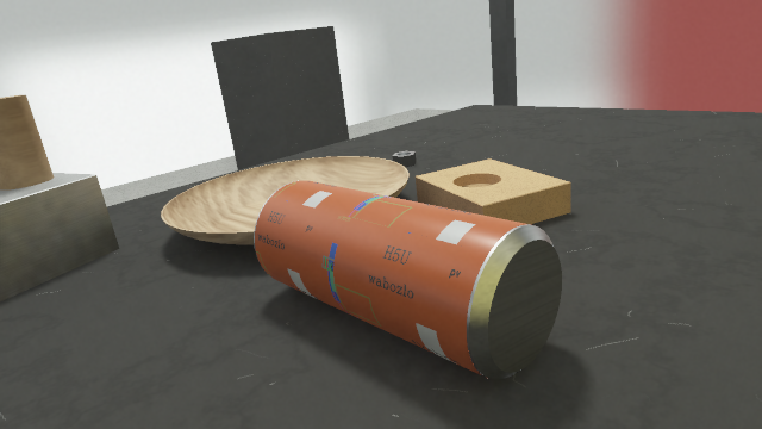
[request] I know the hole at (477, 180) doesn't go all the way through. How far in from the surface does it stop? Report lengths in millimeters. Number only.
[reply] 7
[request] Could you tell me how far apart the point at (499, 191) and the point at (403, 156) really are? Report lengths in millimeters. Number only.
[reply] 166
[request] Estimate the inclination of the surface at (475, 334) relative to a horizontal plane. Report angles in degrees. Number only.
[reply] 87
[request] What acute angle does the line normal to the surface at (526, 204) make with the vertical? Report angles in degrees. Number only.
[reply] 90
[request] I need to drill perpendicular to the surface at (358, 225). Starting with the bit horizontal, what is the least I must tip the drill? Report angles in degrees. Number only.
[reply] 55
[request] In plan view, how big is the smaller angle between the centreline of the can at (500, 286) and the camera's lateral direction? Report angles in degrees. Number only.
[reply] 46
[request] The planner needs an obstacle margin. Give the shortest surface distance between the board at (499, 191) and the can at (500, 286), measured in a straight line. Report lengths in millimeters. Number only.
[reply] 65
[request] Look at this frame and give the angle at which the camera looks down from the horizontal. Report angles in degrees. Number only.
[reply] 19
